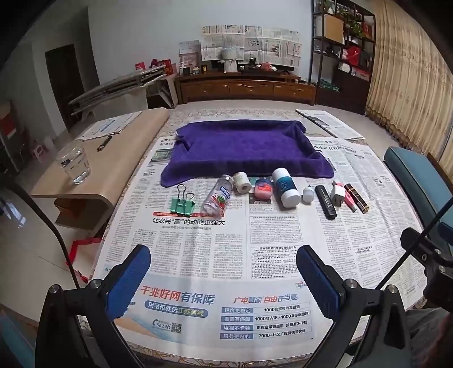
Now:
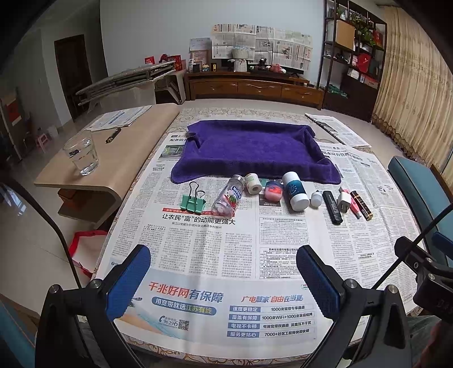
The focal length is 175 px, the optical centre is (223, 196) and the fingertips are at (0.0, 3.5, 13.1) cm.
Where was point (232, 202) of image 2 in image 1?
[220, 202]
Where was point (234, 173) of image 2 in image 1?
[223, 173]
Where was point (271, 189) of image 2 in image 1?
[261, 187]
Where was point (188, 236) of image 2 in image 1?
[178, 239]
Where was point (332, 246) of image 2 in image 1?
[327, 241]
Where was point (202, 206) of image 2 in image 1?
[191, 208]
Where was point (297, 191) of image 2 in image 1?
[288, 188]
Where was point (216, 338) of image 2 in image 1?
[209, 341]
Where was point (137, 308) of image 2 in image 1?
[131, 313]
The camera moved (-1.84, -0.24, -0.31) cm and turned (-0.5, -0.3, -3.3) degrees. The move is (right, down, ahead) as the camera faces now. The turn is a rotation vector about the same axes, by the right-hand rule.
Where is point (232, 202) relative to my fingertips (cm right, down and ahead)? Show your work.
Match in image 1: (220, 202)
Lens distortion: small
Without the rotation = (220, 202) rotated by (0.5, 0.3, 3.3) degrees = (221, 200)
Shift in x = 221 − 232 = -11 px
Pixels from centre = 221 − 223 = -2 px
Depth = (focal length × move right − pixels from centre × move ahead) / shift = (175 × (-1.84) − (-2) × (-0.31)) / (-11) = (-322 − 0.62) / (-11) = -322.62 / (-11) = 29.3 cm
Right of the camera ≈ 1.4 cm
Down from the camera ≈ 0.9 cm
From the fingertips = (right, down, depth) − fingertips = (1.4, 0.9, 29.3) − (0.0, 3.5, 13.1) = (1.4, -2.6, 16.2) cm
If I closed now, would that point be between the fingertips? no
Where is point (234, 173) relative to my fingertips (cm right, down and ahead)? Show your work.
Match in image 1: (223, 173)
Lens distortion: small
Without the rotation = (223, 173) rotated by (0.5, 0.3, 3.3) degrees = (225, 172)
Shift in x = 225 − 234 = -9 px, too small to triangulate
Depth by eye ≈ 36.6 cm
Right of the camera ≈ 2.3 cm
Down from the camera ≈ -5.0 cm
From the fingertips = (right, down, depth) − fingertips = (2.3, -5.0, 36.6) − (0.0, 3.5, 13.1) = (2.3, -8.5, 23.5) cm
If I closed now, would that point be between the fingertips? no
